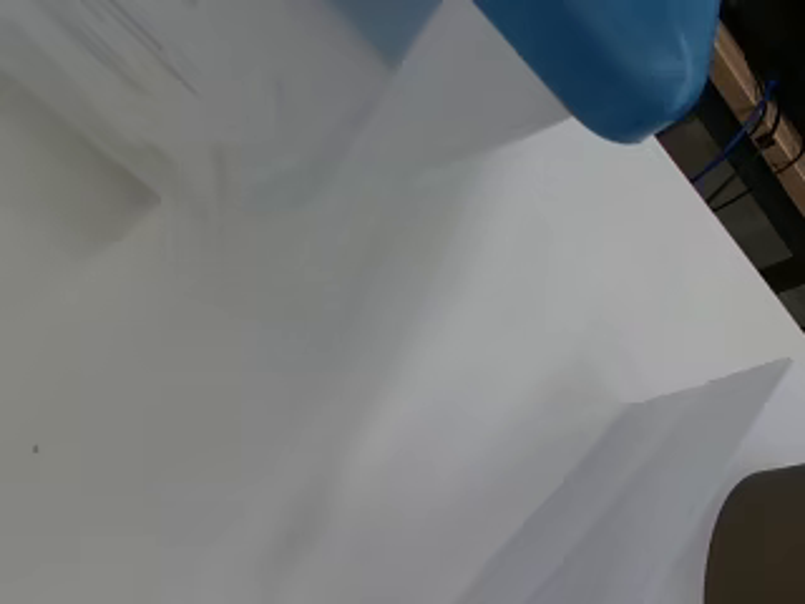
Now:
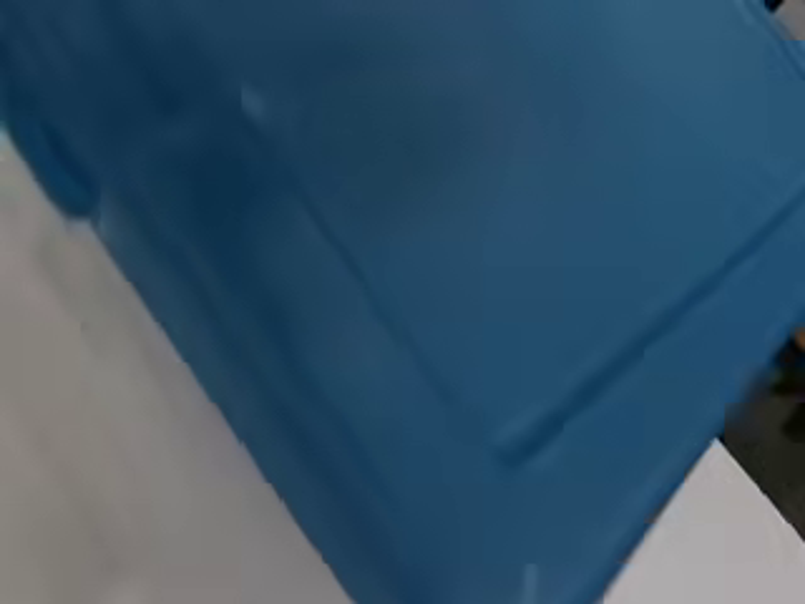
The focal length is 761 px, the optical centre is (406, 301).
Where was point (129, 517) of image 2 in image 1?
[27, 35]
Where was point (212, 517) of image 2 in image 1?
[113, 45]
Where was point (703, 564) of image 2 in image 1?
[572, 142]
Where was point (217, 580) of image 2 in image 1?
[130, 101]
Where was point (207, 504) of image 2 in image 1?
[105, 33]
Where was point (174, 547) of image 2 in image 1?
[80, 67]
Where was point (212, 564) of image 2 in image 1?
[122, 87]
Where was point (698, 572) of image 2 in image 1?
[567, 147]
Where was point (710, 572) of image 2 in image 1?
[578, 149]
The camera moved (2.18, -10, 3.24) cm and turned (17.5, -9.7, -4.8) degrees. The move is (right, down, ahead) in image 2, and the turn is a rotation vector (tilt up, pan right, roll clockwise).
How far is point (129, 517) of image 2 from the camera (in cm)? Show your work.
Same point in image 1: (27, 35)
Lens distortion: small
Corrected for the turn = (27, 35) rotated by (-17.5, 9.7, 4.8) degrees = (205, 264)
Parallax in y = 264 - 517 = -253 px
Pixels from centre = 264 - 301 = -37 px
Depth = (focal length * move down - pixels from centre * move ahead) / parallax = (761 * (-10) - (-37) * 3.24) / (-253) = (-7610 - (-119.88)) / (-253) = -7490.12 / (-253) = 29.6 cm
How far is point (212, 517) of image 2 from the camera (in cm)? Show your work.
Same point in image 1: (113, 45)
Lens distortion: small
Corrected for the turn = (113, 45) rotated by (-17.5, 9.7, 4.8) degrees = (276, 277)
Parallax in y = 277 - 517 = -240 px
Pixels from centre = 277 - 301 = -24 px
Depth = (focal length * move down - pixels from centre * move ahead) / parallax = (761 * (-10) - (-24) * 3.24) / (-240) = (-7610 - (-77.76)) / (-240) = -7532.24 / (-240) = 31.4 cm
